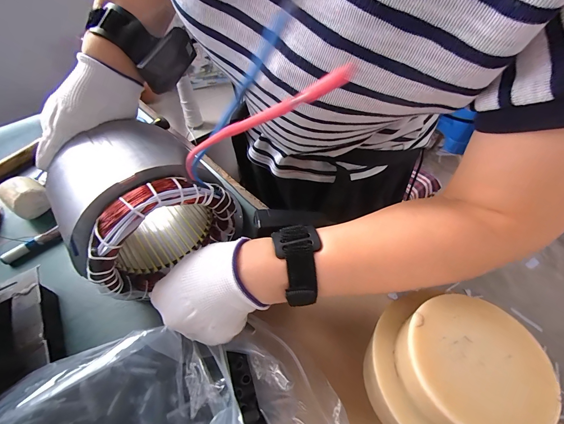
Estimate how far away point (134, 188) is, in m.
0.22
